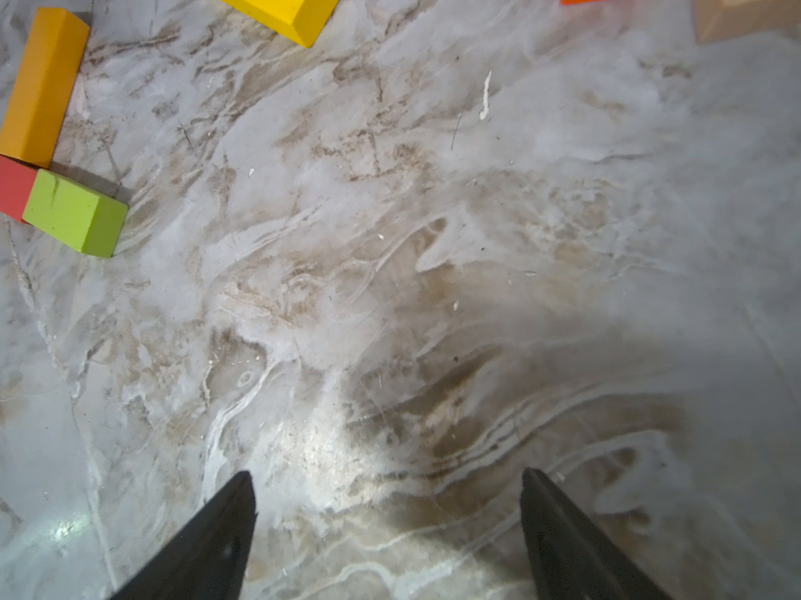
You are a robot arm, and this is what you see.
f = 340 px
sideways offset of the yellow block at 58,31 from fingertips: Left 0.20 m
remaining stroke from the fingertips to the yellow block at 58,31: 0.19 m
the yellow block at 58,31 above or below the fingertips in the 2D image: Above
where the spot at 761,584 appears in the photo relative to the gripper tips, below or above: Below
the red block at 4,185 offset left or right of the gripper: Left 0.24 m
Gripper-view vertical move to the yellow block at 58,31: Up
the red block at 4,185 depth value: 0.21 m
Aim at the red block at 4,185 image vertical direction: Up
